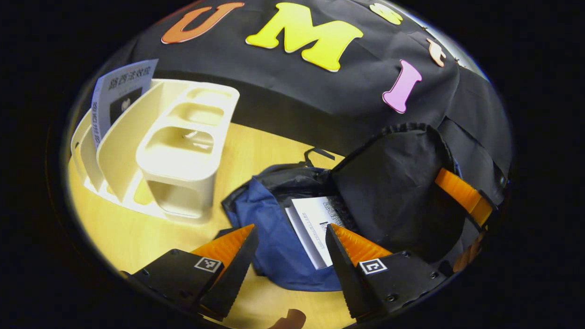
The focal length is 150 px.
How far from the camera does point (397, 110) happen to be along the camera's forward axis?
462mm

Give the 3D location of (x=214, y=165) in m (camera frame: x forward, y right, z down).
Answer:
(0.145, -0.084, 0.001)

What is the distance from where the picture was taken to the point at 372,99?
45.4 centimetres

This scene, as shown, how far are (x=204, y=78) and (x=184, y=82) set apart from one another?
21.6 centimetres

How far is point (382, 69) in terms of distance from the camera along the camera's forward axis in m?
0.36

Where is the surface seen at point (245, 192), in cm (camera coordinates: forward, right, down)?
(26.2, -8.8, 5.8)

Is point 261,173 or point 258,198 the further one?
point 261,173

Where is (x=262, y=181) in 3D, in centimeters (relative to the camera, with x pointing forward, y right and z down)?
(27.7, -5.6, 3.6)

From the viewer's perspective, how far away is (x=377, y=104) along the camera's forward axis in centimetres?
46.7

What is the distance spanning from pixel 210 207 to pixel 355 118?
0.58 m

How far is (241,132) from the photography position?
477 mm

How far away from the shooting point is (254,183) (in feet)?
0.88

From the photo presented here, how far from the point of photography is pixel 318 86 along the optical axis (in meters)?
0.45

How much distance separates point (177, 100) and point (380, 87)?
60.8 cm

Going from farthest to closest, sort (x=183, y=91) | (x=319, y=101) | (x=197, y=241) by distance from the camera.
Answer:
(x=319, y=101) → (x=183, y=91) → (x=197, y=241)

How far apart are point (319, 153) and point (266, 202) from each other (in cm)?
41.1

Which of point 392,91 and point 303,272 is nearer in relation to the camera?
point 303,272

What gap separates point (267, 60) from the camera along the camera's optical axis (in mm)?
362

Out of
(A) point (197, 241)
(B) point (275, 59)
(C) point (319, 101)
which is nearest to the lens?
(A) point (197, 241)

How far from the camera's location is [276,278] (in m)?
0.16

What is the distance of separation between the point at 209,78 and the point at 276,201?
47.3cm

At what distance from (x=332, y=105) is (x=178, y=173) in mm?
525

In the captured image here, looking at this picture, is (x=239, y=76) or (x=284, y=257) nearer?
(x=284, y=257)
